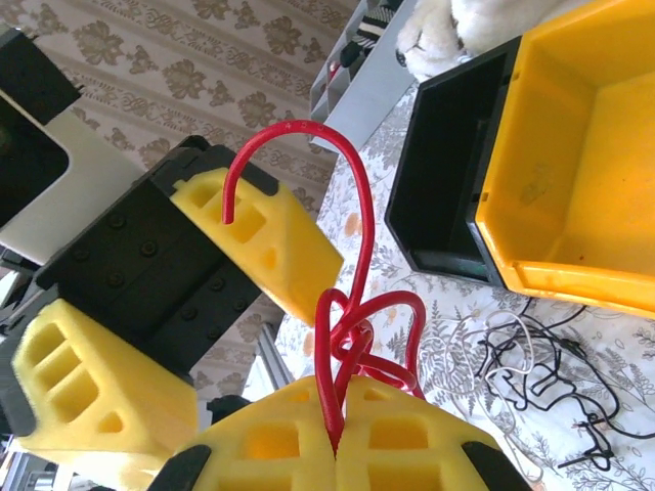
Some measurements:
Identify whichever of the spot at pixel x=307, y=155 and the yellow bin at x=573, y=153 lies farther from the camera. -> It's the spot at pixel x=307, y=155.
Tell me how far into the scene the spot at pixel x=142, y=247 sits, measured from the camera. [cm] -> That's 15 centimeters.
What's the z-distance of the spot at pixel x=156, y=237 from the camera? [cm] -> Roughly 15 centimeters from the viewpoint.
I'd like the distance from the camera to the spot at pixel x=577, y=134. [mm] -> 295 millimeters or so.
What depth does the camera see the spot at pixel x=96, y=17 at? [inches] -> Depth: 25 inches.
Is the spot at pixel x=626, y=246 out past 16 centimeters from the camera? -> Yes
